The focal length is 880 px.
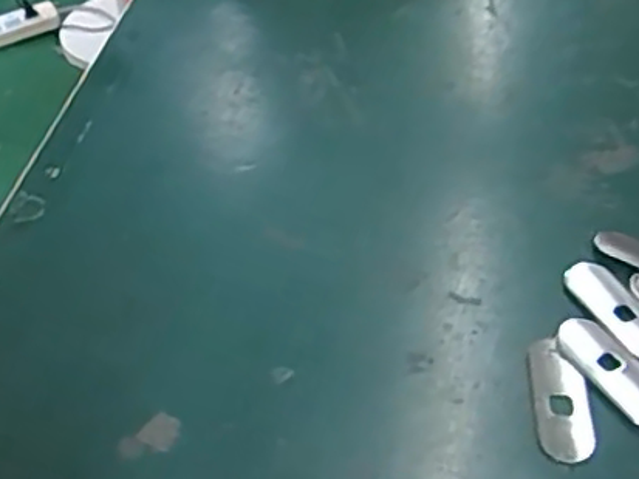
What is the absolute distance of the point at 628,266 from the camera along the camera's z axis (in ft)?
1.131

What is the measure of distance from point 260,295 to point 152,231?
0.065m

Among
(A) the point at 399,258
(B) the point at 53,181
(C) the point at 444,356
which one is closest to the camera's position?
(C) the point at 444,356

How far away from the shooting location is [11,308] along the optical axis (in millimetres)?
347

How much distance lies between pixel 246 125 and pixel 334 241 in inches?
3.65

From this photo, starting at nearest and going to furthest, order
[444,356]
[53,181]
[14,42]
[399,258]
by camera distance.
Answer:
[444,356] → [399,258] → [53,181] → [14,42]

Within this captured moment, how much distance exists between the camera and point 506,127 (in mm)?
411

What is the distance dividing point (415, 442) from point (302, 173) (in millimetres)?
150

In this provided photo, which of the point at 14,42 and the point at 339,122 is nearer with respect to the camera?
the point at 339,122

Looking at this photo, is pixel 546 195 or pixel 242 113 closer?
pixel 546 195

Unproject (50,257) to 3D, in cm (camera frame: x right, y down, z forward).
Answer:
(-11.4, 0.8, 37.0)

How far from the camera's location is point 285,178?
402mm

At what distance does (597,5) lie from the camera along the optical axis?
1.588 feet

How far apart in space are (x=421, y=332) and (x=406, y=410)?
1.34 inches

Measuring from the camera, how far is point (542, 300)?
0.339m

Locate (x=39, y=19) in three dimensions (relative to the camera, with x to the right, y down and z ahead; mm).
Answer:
(-543, -428, 1692)

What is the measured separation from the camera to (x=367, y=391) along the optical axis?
31.6 centimetres

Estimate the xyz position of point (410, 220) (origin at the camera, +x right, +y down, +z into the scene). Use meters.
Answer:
(0.039, -0.008, 0.374)

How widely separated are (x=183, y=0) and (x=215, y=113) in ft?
0.347

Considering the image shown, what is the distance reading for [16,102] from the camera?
1.549 m

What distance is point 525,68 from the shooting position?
0.446 meters

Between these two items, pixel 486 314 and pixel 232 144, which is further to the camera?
pixel 232 144

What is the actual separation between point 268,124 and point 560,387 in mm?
194
